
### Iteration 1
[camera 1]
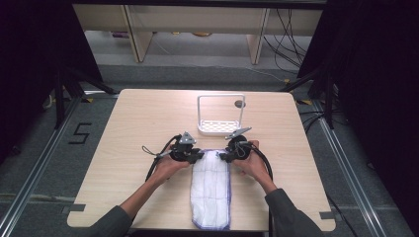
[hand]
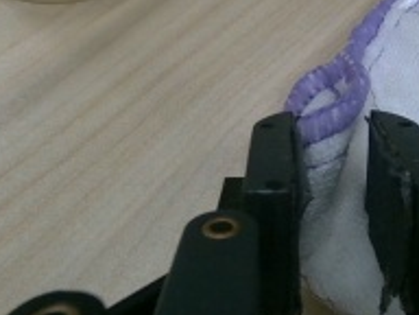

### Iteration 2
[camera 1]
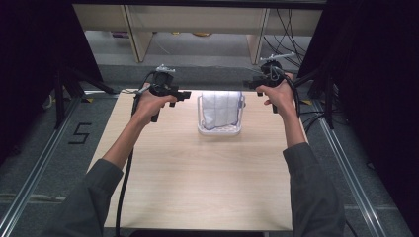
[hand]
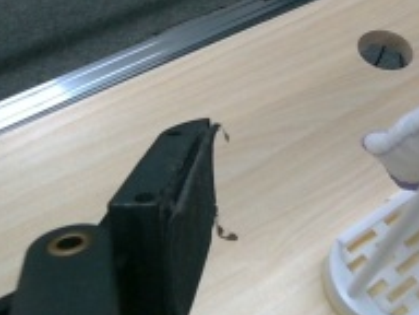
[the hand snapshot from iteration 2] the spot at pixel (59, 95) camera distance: 121 centimetres
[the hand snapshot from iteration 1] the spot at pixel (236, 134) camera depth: 13 centimetres
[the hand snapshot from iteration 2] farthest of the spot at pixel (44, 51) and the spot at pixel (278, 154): the spot at pixel (44, 51)
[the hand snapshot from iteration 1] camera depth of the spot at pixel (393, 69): 11 centimetres
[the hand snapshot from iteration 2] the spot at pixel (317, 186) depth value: 32 centimetres
